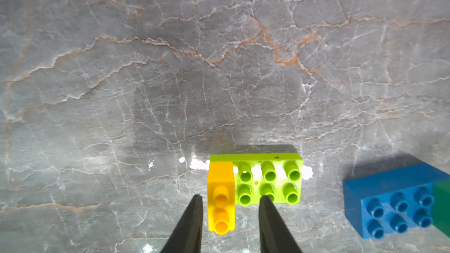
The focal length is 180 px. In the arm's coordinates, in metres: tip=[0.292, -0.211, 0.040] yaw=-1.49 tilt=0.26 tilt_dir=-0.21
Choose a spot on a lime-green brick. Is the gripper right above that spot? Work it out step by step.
Lime-green brick: at (267, 174)
Spot straight below the gripper: (228, 206)
Offset right in the image ≈ 0.027 m
Offset up in the image ≈ 0.004 m
Image right, in the arm's axes = (cos(yaw), sin(yaw)) = (cos(-1.49), sin(-1.49)) = (0.081, -0.997)
Image up, in the arm's axes = (-sin(yaw), cos(yaw)) = (0.997, 0.081)
Move = offset right · image right + offset up · image up = 0.027 · (0.081, -0.997) + 0.004 · (0.997, 0.081) = (0.006, -0.027) m
Target = tip + move = (0.292, -0.211) + (0.006, -0.027) = (0.298, -0.238) m
Distance to move = √(0.006² + (-0.027)²) = 0.028 m
Lined up (within 0.02 m)? 0.028 ≥ 0.02, so no
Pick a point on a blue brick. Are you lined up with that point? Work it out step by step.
Blue brick: at (394, 190)
Spot straight below the gripper: (228, 206)
Offset right in the image ≈ 0.111 m
Offset up in the image ≈ -0.007 m, after correcting for the viewing angle (in raw pixels, the point is above the landing spot)
Image right, in the arm's axes = (cos(yaw), sin(yaw)) = (cos(-1.49), sin(-1.49)) = (0.081, -0.997)
Image up, in the arm's axes = (-sin(yaw), cos(yaw)) = (0.997, 0.081)
Move = offset right · image right + offset up · image up = 0.111 · (0.081, -0.997) + (-0.007) · (0.997, 0.081) = (0.002, -0.111) m
Target = tip + move = (0.292, -0.211) + (0.002, -0.111) = (0.294, -0.322) m
Distance to move = √(0.002² + (-0.111)²) = 0.111 m
Lined up (within 0.02 m)? 0.111 ≥ 0.02, so no
